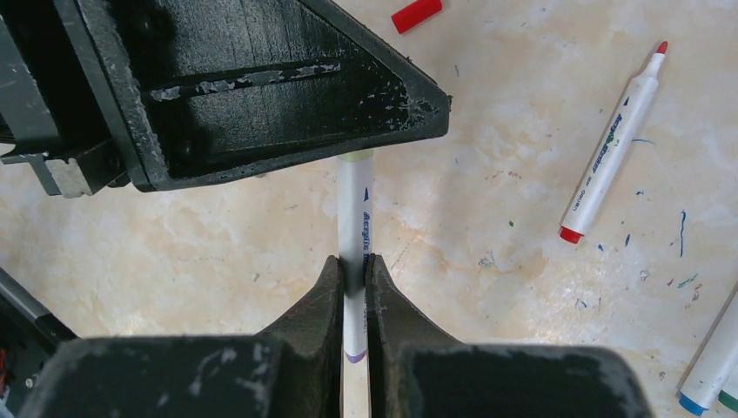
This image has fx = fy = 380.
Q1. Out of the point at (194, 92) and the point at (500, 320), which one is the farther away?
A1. The point at (500, 320)

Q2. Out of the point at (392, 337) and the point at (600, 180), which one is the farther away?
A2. The point at (600, 180)

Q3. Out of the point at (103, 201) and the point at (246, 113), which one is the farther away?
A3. The point at (103, 201)

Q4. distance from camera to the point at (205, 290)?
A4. Approx. 30.8 cm

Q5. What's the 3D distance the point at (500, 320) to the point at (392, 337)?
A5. Approx. 18.1 cm

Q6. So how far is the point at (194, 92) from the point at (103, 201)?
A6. Approx. 32.1 cm

